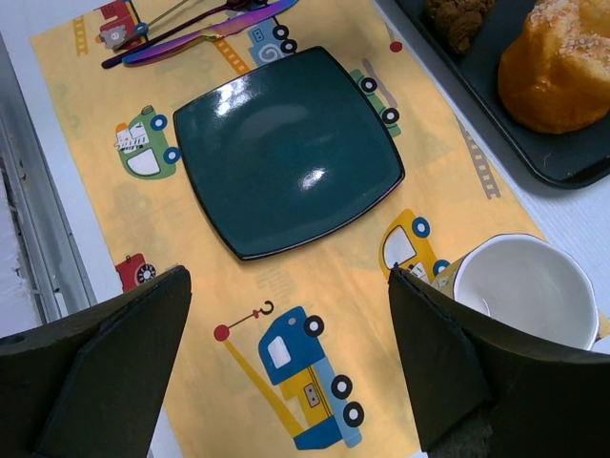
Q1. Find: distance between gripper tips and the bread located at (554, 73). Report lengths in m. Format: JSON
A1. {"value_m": 0.308}

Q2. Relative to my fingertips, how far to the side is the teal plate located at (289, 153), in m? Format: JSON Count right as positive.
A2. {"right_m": -0.010}

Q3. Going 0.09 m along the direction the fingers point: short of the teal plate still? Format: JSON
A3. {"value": true}

